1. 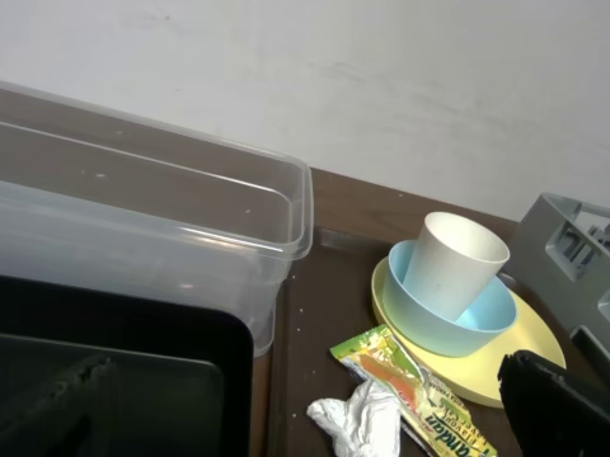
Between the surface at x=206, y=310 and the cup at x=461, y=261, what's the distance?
19.6 cm
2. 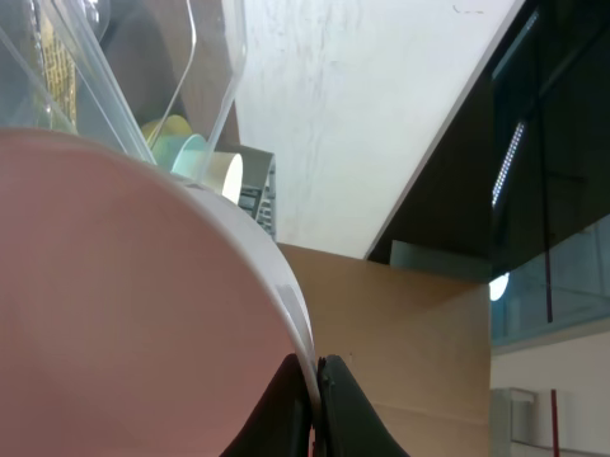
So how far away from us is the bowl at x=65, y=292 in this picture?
13.4 cm
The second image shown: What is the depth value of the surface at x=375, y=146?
76.8 cm
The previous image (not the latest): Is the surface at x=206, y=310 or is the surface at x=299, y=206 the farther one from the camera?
the surface at x=299, y=206
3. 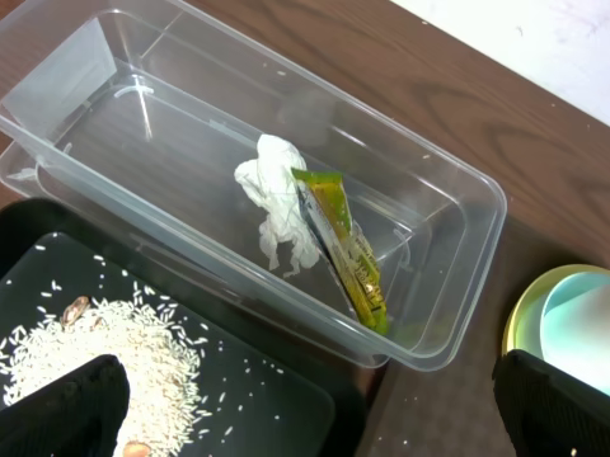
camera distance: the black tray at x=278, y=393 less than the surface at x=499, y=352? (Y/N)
Y
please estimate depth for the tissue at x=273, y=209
30.7 cm
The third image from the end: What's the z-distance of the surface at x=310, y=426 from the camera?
26.3 cm
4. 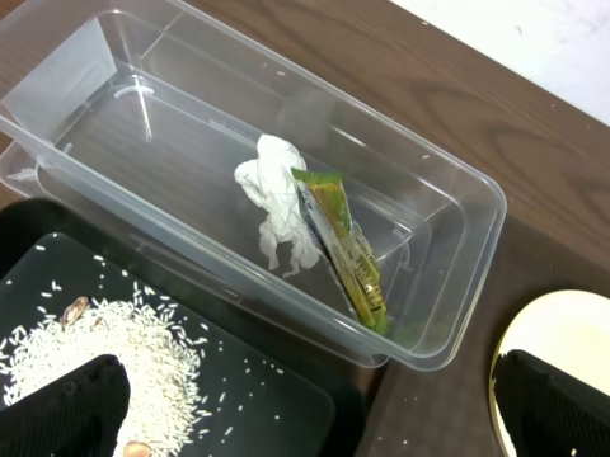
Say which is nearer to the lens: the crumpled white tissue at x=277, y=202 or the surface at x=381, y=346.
the surface at x=381, y=346
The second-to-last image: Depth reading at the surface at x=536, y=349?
31.4 cm
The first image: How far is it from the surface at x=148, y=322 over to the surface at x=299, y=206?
12.8 cm
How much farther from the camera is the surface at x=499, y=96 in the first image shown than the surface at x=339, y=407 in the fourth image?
27.5 cm
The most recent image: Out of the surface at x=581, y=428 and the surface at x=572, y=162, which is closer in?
the surface at x=581, y=428
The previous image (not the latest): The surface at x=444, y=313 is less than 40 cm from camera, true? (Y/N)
Y
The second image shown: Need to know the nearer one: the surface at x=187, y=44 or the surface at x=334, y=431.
the surface at x=334, y=431
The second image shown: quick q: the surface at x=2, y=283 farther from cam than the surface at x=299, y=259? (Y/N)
N
